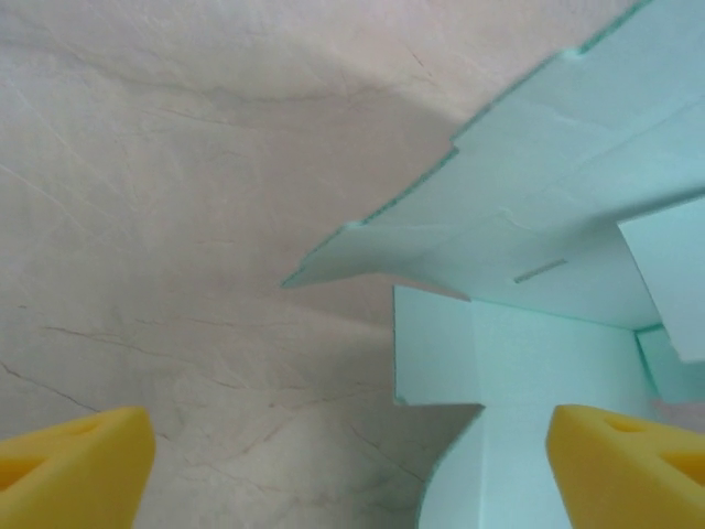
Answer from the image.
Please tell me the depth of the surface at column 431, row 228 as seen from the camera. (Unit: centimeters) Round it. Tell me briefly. The surface at column 431, row 228 is at a depth of 11 cm.
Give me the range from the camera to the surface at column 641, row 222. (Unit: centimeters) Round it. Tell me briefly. The surface at column 641, row 222 has a depth from the camera of 10 cm.
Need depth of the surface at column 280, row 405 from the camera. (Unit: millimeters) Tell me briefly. The camera is separated from the surface at column 280, row 405 by 170 mm.
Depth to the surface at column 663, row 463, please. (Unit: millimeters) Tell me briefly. In this image, the depth of the surface at column 663, row 463 is roughly 65 mm.
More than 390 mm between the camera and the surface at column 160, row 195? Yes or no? no
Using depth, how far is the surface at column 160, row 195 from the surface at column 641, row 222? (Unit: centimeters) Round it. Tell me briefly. The surface at column 160, row 195 and the surface at column 641, row 222 are 16 cm apart.
